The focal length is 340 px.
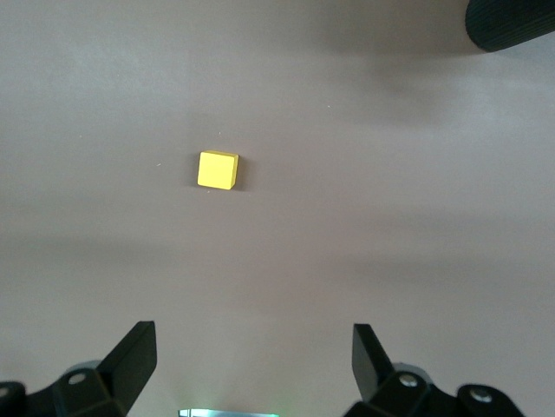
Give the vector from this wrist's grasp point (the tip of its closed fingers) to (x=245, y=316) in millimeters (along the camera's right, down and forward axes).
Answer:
(-50, 132, 438)

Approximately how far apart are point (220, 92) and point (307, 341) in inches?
17.89

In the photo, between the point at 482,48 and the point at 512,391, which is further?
the point at 512,391

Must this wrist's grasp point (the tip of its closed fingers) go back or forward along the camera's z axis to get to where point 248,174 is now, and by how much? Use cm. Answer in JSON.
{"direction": "forward", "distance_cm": 37.7}

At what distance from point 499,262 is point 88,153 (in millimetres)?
709

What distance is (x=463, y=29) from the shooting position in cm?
48.6

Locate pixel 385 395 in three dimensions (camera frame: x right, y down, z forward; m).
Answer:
(0.031, 0.055, 0.099)

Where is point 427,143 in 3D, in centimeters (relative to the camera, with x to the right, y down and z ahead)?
(23.3, -10.4, 52.5)

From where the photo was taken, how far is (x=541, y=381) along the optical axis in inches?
24.60

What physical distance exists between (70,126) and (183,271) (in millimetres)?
295

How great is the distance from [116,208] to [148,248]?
84 millimetres

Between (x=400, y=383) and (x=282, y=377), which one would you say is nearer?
(x=400, y=383)

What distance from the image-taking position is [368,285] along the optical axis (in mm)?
583

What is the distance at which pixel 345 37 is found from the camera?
49.1 cm

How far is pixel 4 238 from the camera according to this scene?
22.53 inches

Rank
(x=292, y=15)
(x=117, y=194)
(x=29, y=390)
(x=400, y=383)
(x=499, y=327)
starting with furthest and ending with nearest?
(x=29, y=390)
(x=499, y=327)
(x=117, y=194)
(x=292, y=15)
(x=400, y=383)

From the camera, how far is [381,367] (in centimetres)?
11.4

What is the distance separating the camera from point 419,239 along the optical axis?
56.3 centimetres

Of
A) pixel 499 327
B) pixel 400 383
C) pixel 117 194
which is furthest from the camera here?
pixel 499 327

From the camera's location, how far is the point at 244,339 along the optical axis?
61.3cm

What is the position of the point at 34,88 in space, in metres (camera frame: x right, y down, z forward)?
(-0.379, -0.188, 0.513)

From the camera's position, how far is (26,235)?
1.873ft

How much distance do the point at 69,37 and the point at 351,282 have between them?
588 millimetres

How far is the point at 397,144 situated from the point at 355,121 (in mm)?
77

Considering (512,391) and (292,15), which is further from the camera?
(512,391)

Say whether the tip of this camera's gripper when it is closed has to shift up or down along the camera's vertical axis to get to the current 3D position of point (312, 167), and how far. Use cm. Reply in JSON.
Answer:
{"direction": "up", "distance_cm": 12.8}

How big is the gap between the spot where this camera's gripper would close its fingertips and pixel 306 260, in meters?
0.415
